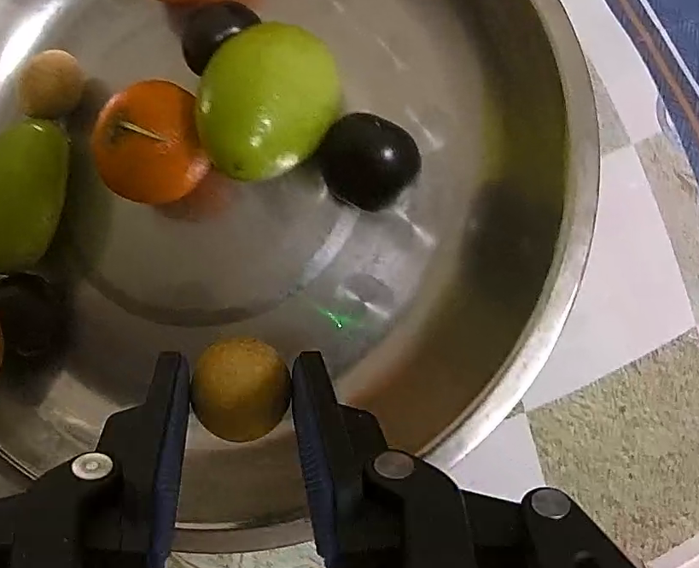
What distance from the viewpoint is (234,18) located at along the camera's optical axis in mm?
142

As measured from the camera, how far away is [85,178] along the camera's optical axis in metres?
0.164

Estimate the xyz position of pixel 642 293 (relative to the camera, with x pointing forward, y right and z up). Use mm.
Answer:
(149, 95, -5)

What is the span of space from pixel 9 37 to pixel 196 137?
10.9cm

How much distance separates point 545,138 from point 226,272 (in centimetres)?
10.3

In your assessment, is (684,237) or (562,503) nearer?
(562,503)

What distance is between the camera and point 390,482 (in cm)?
8.2

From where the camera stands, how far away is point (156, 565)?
0.068 meters

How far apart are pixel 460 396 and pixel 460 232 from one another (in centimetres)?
5.0

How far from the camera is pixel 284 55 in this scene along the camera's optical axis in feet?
0.396

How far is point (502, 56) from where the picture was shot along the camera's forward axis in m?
0.143

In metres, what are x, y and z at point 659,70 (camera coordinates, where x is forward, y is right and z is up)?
(0.152, 0.115, 0.070)

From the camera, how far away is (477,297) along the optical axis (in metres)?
0.146

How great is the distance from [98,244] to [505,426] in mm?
144

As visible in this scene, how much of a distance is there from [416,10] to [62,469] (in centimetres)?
16.3

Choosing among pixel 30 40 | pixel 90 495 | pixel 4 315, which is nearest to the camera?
pixel 90 495

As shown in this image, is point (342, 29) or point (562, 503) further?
point (342, 29)

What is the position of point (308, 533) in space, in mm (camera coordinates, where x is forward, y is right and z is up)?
(119, -7, -61)

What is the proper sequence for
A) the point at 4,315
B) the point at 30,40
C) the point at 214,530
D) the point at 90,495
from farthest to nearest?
the point at 30,40
the point at 4,315
the point at 214,530
the point at 90,495

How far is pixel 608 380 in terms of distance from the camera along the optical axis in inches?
5.83

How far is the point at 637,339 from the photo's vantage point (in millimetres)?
148

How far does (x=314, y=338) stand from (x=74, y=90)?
0.118 m

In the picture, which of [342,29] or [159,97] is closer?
[159,97]
